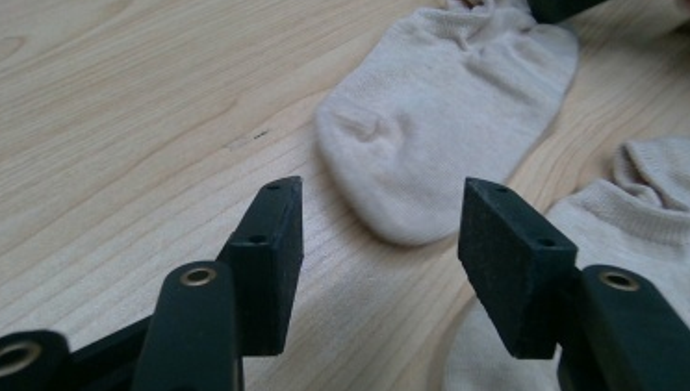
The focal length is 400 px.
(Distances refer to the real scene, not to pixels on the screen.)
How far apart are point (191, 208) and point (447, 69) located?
4.82 inches

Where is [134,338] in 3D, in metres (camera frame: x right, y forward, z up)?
(-0.034, 0.065, -0.023)

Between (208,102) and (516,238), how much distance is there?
0.133 metres

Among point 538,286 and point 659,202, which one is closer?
point 538,286

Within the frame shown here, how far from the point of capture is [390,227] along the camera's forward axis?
0.443 feet

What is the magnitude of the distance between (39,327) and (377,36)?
177 millimetres

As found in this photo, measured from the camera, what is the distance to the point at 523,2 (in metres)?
0.210

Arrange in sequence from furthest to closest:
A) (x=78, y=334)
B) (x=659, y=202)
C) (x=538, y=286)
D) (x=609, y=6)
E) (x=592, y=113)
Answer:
(x=609, y=6), (x=592, y=113), (x=659, y=202), (x=78, y=334), (x=538, y=286)

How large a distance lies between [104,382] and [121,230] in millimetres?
78

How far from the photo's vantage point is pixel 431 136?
154 mm

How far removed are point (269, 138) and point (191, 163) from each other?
3.0 centimetres

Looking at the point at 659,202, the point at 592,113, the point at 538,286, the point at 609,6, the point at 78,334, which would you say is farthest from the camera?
the point at 609,6

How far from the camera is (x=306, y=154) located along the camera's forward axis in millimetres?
152

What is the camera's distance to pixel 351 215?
0.139 m

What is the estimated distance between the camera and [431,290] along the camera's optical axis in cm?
12.7

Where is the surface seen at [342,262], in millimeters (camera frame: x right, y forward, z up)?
(-1, 129, -21)

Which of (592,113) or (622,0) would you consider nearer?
(592,113)

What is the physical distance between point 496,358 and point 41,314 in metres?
0.129

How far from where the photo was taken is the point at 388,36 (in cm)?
18.6

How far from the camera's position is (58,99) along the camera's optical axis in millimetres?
157

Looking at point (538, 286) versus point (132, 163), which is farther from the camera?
point (132, 163)

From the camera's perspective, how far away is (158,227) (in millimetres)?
131

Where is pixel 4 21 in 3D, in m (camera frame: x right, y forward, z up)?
(-0.157, 0.181, 0.081)
